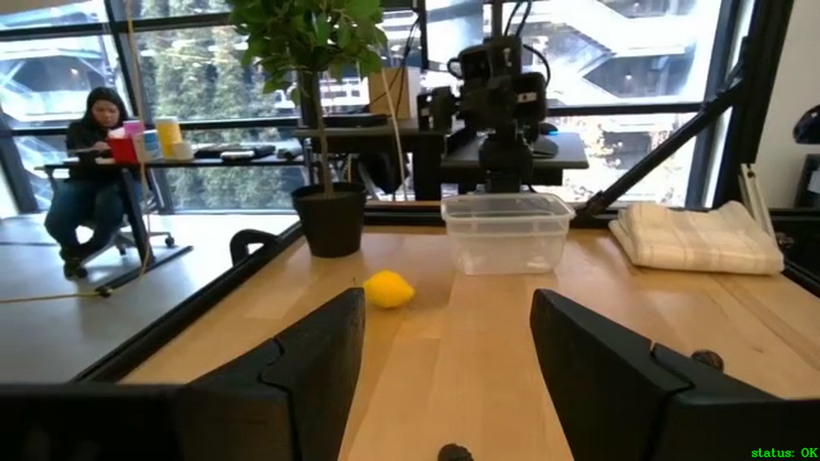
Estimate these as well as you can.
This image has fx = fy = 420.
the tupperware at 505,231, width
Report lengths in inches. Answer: 5.9 in
